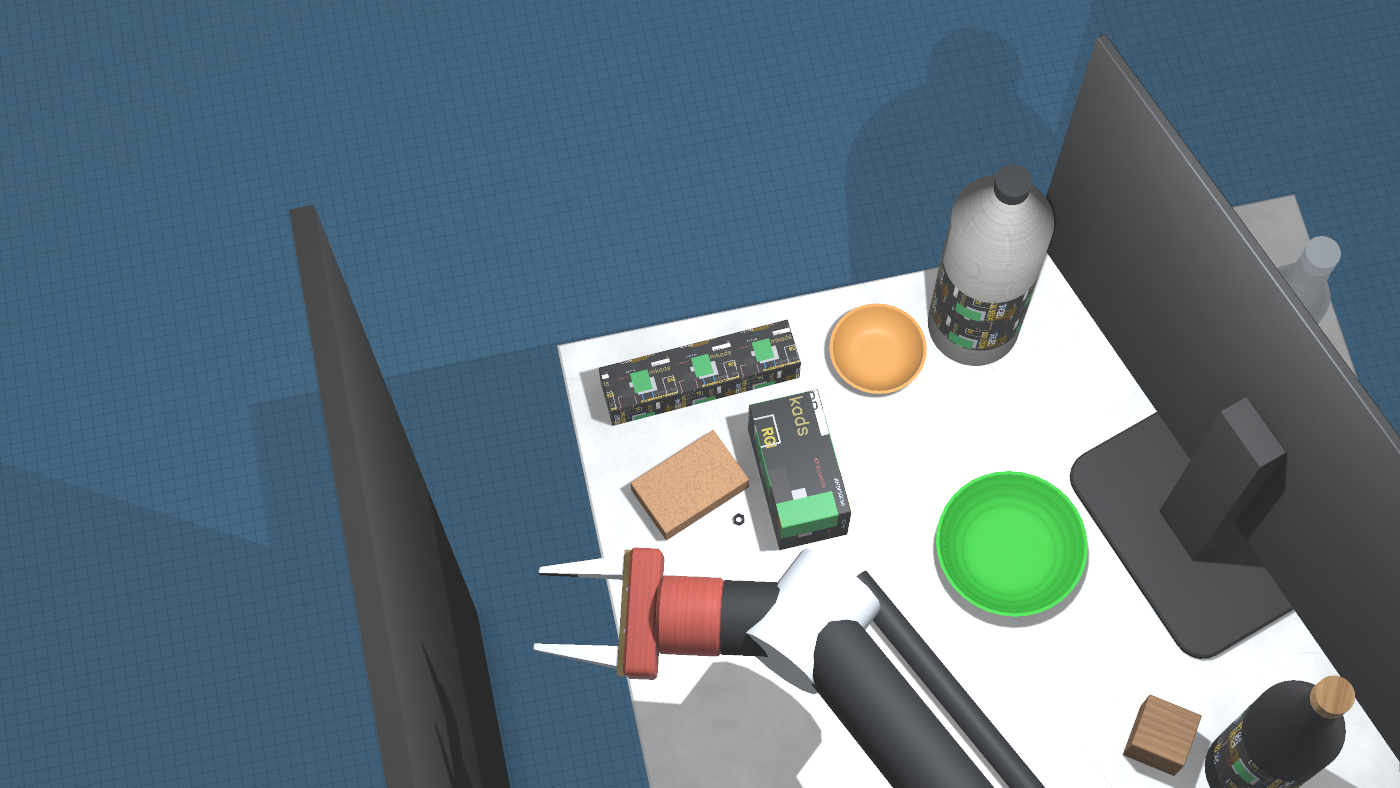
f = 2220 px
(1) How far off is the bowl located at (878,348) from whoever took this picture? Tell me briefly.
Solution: I'd estimate 211 cm.
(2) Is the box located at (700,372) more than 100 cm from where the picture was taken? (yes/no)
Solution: Yes.
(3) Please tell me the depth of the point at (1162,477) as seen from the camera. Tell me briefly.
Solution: That's 206 cm.
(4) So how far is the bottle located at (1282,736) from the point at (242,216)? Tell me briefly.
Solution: Just about 186 cm.
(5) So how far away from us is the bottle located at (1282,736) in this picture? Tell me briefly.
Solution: It's roughly 177 cm from the lens.
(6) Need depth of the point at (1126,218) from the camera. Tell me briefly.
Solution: It's about 185 cm away.
